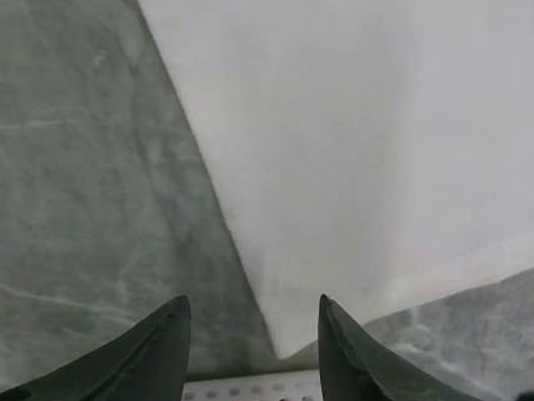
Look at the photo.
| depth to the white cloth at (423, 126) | 194 mm. |
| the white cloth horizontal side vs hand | Right. |
